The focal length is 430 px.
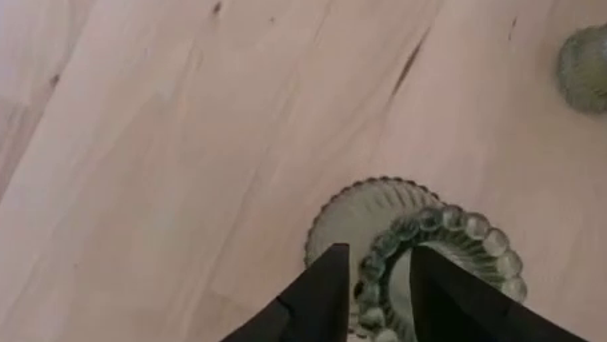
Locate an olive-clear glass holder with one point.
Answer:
(475, 258)

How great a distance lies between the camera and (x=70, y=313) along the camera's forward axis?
18.6 centimetres

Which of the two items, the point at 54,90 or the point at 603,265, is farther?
the point at 54,90

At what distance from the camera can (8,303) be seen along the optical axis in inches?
7.38

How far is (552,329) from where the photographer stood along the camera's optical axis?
0.062m

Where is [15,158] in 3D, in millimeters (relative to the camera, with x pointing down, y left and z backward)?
(-5, 121, -195)

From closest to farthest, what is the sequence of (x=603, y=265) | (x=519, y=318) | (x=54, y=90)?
1. (x=519, y=318)
2. (x=603, y=265)
3. (x=54, y=90)

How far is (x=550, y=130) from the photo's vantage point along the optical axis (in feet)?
0.605

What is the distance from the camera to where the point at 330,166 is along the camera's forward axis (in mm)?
187

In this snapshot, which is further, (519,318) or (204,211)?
(204,211)

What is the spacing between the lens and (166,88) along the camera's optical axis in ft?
0.639

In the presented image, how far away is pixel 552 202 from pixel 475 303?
0.452 feet

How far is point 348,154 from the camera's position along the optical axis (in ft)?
0.615

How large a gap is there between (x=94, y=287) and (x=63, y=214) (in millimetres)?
34

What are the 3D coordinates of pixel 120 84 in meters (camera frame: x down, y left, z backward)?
(-0.037, 0.078, -0.196)

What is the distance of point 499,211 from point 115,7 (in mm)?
191

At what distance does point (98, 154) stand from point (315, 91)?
9.7cm

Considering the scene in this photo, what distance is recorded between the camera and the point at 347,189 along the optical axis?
0.599 feet
